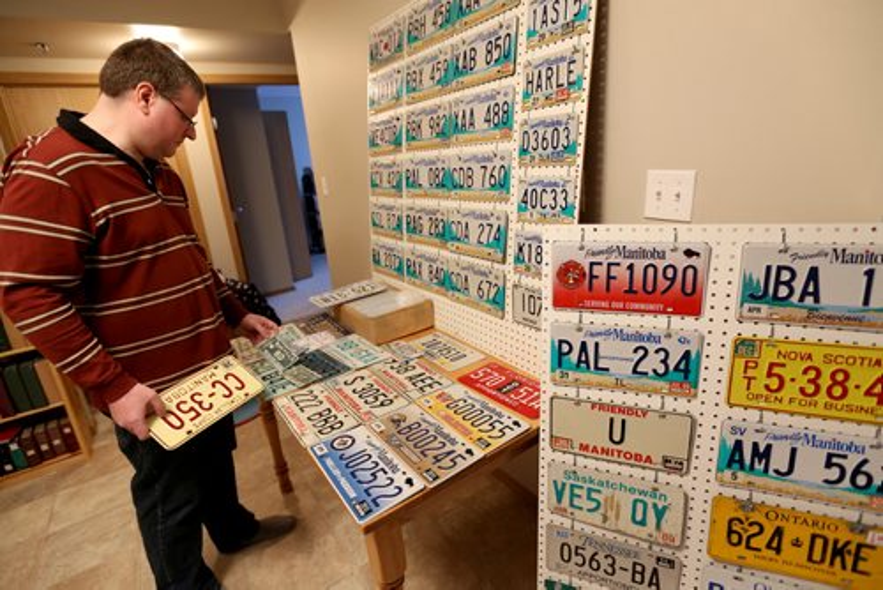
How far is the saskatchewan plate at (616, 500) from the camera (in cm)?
96.1
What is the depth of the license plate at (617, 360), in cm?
90.3
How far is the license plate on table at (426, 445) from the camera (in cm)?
108.4
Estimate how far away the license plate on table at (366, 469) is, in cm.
99.3
